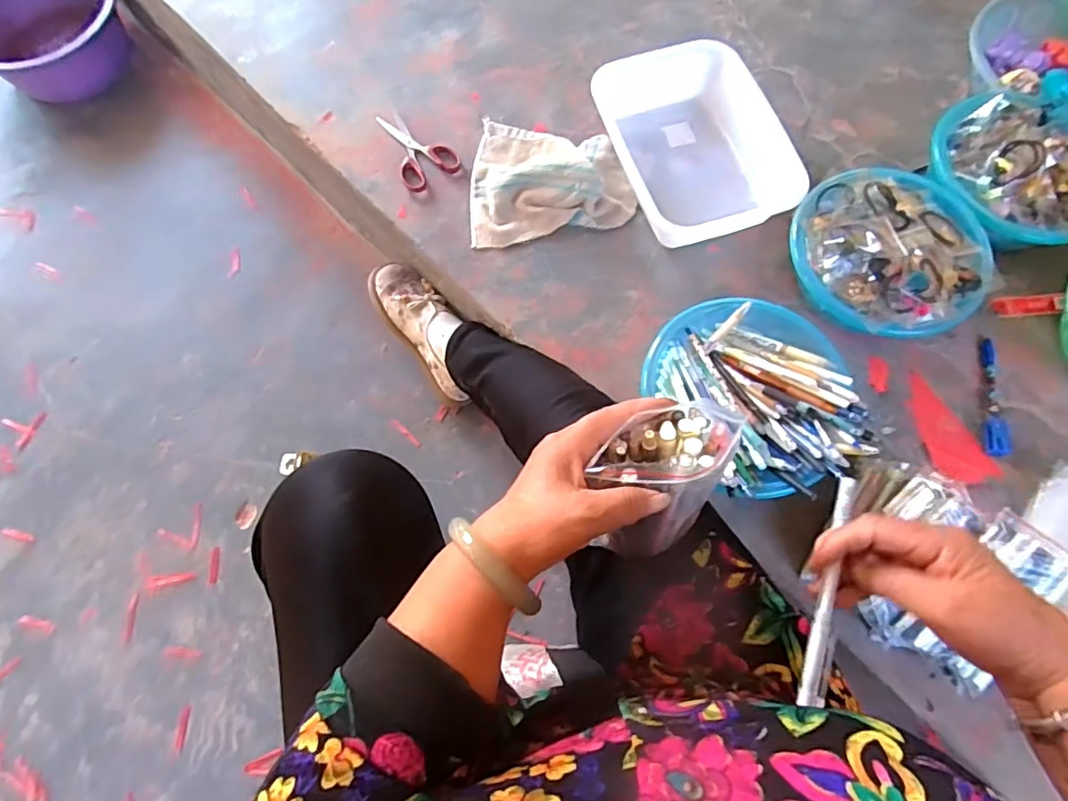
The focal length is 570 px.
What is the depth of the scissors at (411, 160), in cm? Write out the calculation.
Edge pixels: (394, 114), (427, 188)
True size across the line of sight ~ 11.6 cm
Size in pixels = sqrt((427 - 394)**2 + (188 - 114)**2) = 81 px
Depth = focal length * true size / size in pixels = 570 * 11.6 / 81 = 81.6 cm
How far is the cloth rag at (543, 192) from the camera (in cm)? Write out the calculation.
Edge pixels: (469, 198), (637, 198)
True size across the line of sight ~ 22.8 cm
Size in pixels = 637 - 469 = 168 px
Depth = focal length * true size / size in pixels = 570 * 22.8 / 168 = 77.4 cm
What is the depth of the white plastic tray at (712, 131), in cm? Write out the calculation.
Edge pixels: (662, 47), (744, 230)
True size across the line of sight ~ 27.0 cm
Size in pixels = sqrt((744 - 662)**2 + (230 - 47)**2) = 201 px
Depth = focal length * true size / size in pixels = 570 * 27.0 / 201 = 76.6 cm
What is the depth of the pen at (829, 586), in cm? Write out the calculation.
Edge pixels: (851, 477), (809, 706)
True size across the line of sight ~ 14.6 cm
Size in pixels = sqrt((851 - 809)**2 + (706 - 477)**2) = 233 px
Depth = focal length * true size / size in pixels = 570 * 14.6 / 233 = 35.7 cm
